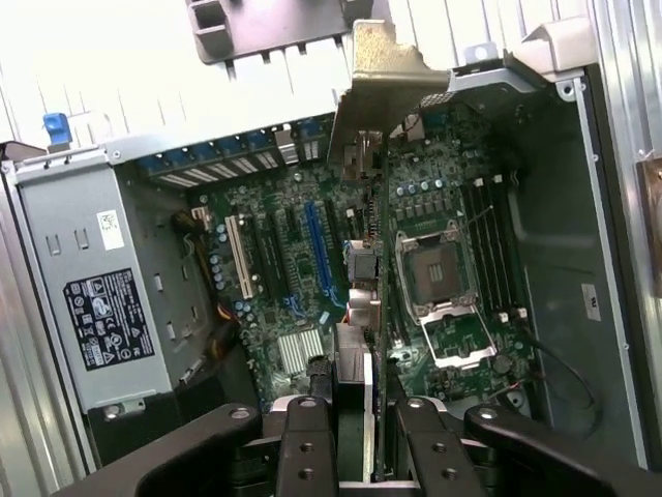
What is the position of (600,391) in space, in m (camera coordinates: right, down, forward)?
(0.227, 0.116, 0.338)

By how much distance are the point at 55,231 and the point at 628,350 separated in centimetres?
41.8

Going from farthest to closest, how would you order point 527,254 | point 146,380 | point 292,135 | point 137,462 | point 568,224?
point 527,254 > point 568,224 > point 292,135 > point 146,380 > point 137,462

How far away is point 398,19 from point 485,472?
457 millimetres

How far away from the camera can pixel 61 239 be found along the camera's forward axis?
0.278m

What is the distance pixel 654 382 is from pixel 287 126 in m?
0.335

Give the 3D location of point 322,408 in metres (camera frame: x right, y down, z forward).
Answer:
(-0.002, 0.040, 0.105)

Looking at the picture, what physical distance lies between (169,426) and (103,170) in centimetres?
18.5

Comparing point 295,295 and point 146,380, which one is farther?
point 295,295

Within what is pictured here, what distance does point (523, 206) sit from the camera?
0.412 m

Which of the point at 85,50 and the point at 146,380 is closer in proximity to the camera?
the point at 146,380

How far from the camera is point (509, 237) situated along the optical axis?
434 millimetres

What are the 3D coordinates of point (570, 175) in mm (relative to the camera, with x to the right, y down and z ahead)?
(187, -61, 313)

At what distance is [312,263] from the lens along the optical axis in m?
0.430

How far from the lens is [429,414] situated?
4.11 inches

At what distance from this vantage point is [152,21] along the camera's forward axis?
16.88 inches

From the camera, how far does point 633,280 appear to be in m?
0.290

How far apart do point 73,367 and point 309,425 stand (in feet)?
0.854

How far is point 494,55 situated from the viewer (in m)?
0.290

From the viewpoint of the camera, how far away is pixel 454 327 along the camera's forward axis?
439mm

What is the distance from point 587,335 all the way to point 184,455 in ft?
1.192

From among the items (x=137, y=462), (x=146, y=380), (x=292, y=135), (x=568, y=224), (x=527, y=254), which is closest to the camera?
(x=137, y=462)

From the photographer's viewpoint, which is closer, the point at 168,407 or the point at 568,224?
the point at 168,407
